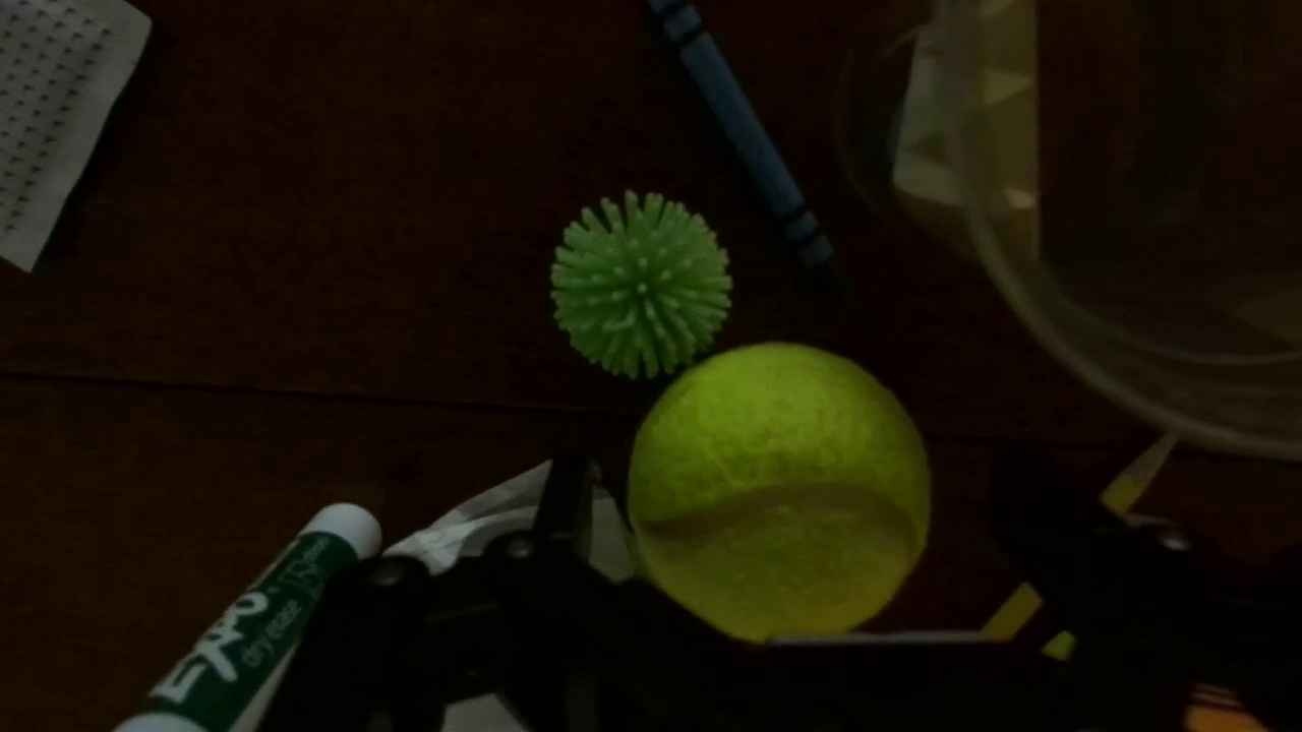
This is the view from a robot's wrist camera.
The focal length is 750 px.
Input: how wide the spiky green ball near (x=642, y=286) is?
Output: about 3.9 cm
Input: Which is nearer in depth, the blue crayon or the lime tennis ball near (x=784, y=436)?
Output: the lime tennis ball
